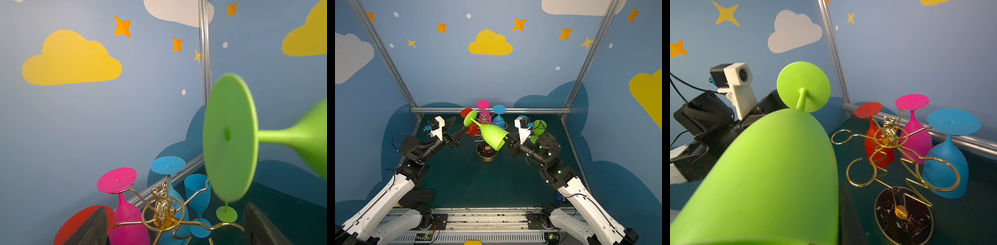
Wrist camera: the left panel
How far am I from the gold rack seen at (163,205), measured at the fingertips, in cm? Roughly is fine. Answer: 17
